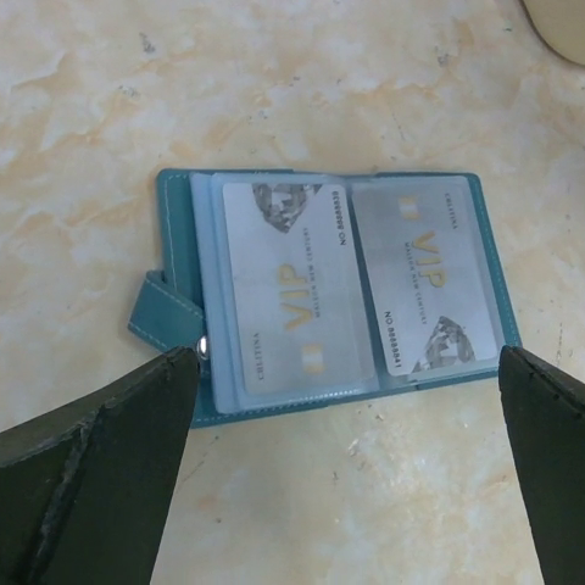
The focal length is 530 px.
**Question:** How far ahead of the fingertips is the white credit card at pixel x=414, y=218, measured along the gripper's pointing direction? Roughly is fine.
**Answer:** 4 inches.

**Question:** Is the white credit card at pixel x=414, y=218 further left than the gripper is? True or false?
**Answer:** False.

